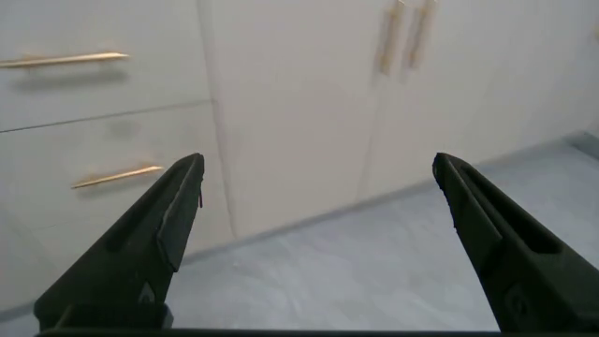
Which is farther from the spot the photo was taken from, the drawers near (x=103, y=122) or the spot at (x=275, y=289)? The spot at (x=275, y=289)
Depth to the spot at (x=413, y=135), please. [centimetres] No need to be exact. 93 cm
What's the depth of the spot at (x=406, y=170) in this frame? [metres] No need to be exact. 1.05 m
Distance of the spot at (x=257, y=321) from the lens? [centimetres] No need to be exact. 81 cm
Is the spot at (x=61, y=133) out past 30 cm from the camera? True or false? True
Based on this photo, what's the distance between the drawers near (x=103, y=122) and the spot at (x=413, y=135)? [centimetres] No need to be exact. 80 cm
